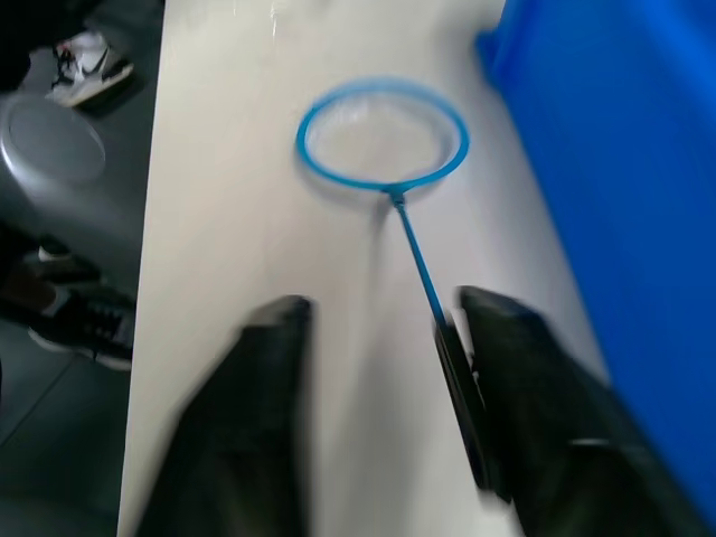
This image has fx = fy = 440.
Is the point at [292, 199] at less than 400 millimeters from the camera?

Yes

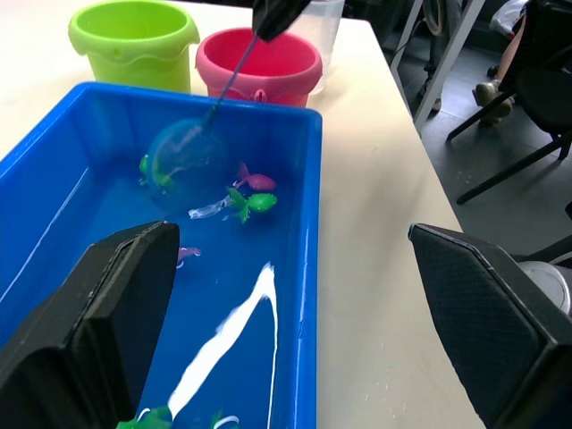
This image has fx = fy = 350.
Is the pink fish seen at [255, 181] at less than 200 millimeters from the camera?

No

